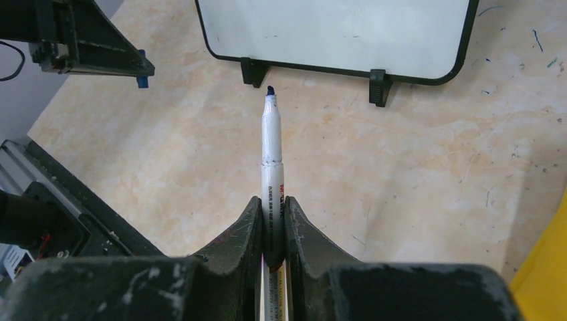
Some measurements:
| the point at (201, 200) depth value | 32.6cm |
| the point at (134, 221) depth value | 35.7cm |
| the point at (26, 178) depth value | 49.7cm |
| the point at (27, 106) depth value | 59.7cm |
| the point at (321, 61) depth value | 28.9cm |
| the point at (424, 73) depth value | 23.7cm |
